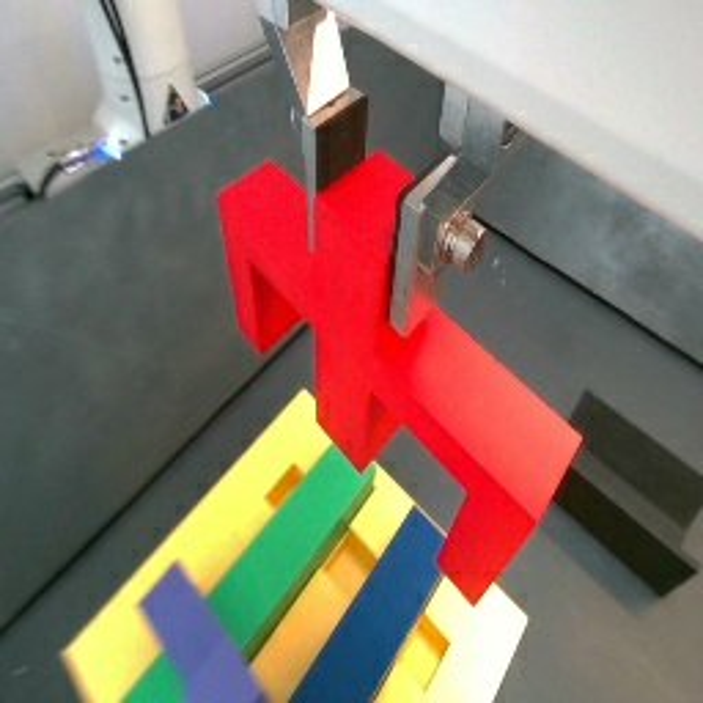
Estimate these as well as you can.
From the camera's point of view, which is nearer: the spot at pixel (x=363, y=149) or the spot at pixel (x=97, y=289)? the spot at pixel (x=363, y=149)
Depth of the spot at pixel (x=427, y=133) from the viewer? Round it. 63 cm
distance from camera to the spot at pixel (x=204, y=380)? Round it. 44 cm
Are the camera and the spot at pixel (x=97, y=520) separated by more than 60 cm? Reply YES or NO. NO
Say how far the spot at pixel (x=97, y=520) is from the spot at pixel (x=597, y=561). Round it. 45 cm
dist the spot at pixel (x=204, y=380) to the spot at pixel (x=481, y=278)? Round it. 36 cm
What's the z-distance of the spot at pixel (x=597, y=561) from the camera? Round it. 38 cm
